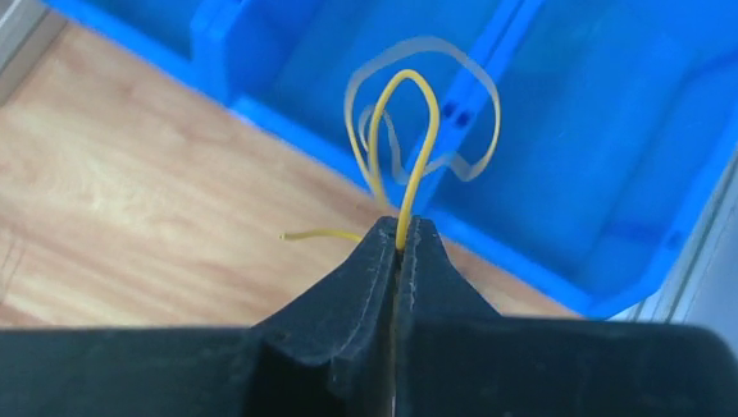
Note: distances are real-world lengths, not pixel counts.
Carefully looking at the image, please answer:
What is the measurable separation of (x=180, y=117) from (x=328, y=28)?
0.450 feet

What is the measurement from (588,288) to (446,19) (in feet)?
0.756

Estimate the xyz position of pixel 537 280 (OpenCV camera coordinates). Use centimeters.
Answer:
(11.4, 4.8, 36.6)

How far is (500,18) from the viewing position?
31.1cm

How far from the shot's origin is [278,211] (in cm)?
43.9

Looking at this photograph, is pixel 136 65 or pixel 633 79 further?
pixel 136 65

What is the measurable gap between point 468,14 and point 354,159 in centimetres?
15.5

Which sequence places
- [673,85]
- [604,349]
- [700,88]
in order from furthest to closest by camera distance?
[673,85] → [700,88] → [604,349]

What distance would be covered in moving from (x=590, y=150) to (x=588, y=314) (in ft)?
0.429

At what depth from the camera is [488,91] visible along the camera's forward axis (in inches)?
12.30

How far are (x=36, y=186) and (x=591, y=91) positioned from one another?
44.5cm

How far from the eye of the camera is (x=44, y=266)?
1.498ft

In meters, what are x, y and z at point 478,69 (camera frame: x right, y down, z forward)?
(0.064, -0.081, 0.313)

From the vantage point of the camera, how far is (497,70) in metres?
0.311

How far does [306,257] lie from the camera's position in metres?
0.437

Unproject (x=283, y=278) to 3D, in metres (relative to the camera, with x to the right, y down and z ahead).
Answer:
(-0.065, 0.053, 0.439)

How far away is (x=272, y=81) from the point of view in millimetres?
428

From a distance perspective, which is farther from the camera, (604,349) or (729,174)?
(729,174)

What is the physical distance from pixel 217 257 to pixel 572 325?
431 mm

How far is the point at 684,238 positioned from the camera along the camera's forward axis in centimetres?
30.1

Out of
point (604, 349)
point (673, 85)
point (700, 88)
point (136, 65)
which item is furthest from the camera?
point (136, 65)

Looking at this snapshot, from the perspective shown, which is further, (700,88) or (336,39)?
(336,39)

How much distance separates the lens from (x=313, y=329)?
0.079m
